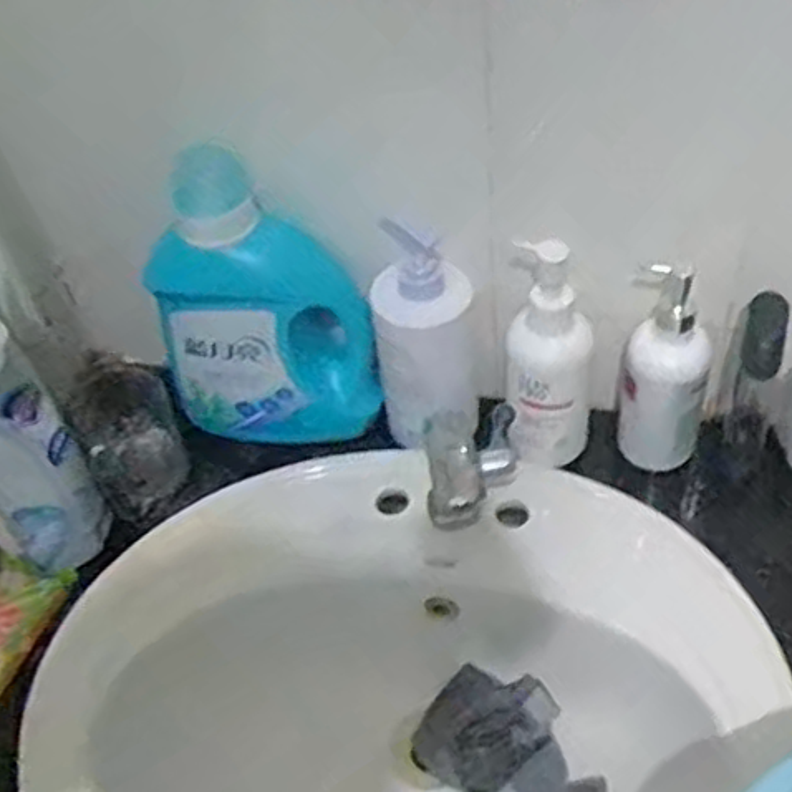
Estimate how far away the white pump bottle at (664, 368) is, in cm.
81.5
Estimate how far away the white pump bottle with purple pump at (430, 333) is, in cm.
82.7
